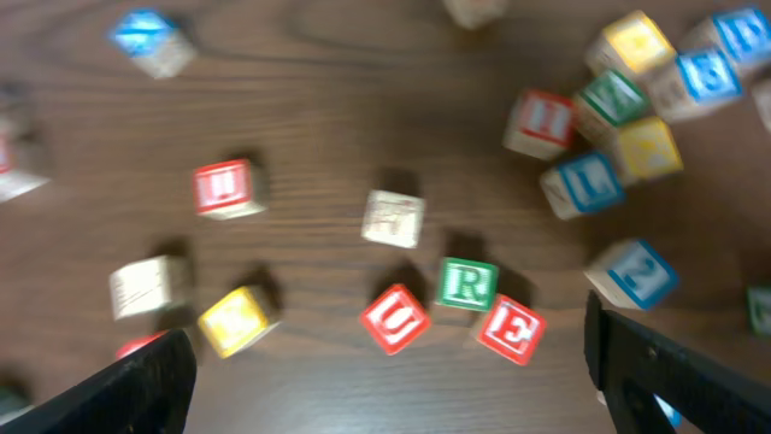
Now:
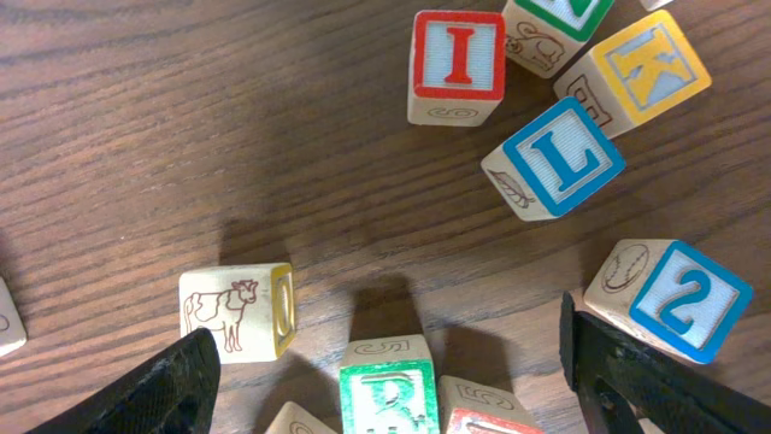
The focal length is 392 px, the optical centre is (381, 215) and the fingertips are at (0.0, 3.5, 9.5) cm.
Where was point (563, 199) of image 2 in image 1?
[587, 206]
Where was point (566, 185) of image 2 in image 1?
[589, 198]
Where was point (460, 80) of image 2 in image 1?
[545, 130]
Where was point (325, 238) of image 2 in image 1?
[442, 200]
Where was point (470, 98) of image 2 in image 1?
[548, 141]
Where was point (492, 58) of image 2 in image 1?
[564, 124]
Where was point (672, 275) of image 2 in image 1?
[636, 259]
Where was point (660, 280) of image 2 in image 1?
[628, 260]
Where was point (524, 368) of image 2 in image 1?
[542, 304]
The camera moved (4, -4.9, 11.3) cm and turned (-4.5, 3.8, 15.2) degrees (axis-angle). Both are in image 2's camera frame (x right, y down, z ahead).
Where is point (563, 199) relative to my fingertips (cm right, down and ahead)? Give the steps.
In image 1: (587, 206)
Lens distortion: small
Without the rotation = (587, 206) rotated by (4.5, -3.8, -15.2) degrees = (544, 127)
Disparity in y = 127 - 199 = -72 px
Pixels from centre = 127 - 215 = -88 px
Depth = (focal length * move down - pixels from centre * move ahead) / disparity = (392 * (-4.9) - (-88) * 11.3) / (-72) = (-1920.8 - (-994.4)) / (-72) = -926.4 / (-72) = 12.9 cm
Right of the camera = (x - centre x) * depth / focal length = (563 - 381) * 12.9 / 392 = 6.0 cm
Down from the camera = (y - centre y) * depth / focal length = (199 - 215) * 12.9 / 392 = -0.5 cm
From the fingertips = (right, down, depth) - fingertips = (6.0, -0.5, 12.9) - (0.0, 3.5, 9.5) = (6.0, -4.0, 3.4) cm
Is that point where the fingertips would close? no
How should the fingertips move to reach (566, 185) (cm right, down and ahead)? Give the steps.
In image 1: (589, 198)
Lens distortion: small
Without the rotation = (589, 198) rotated by (4.5, -3.8, -15.2) degrees = (544, 119)
Disparity in y = 119 - 185 = -66 px
Pixels from centre = 119 - 215 = -96 px
Depth = (focal length * move down - pixels from centre * move ahead) / disparity = (392 * (-4.9) - (-96) * 11.3) / (-66) = (-1920.8 - (-1084.8)) / (-66) = -836 / (-66) = 12.7 cm
Right of the camera = (x - centre x) * depth / focal length = (566 - 381) * 12.7 / 392 = 6.0 cm
Down from the camera = (y - centre y) * depth / focal length = (185 - 215) * 12.7 / 392 = -1.0 cm
From the fingertips = (right, down, depth) - fingertips = (6.0, -1.0, 12.7) - (0.0, 3.5, 9.5) = (6.0, -4.5, 3.2) cm
Is that point where the fingertips would close? no
